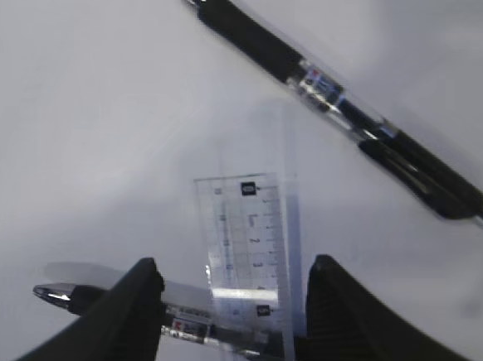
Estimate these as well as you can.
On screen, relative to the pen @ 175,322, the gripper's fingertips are higher.
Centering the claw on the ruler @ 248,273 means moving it 1 cm to the right and 2 cm down.
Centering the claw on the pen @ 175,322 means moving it 2 cm to the left and 5 cm down.
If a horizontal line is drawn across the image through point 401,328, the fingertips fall above it.
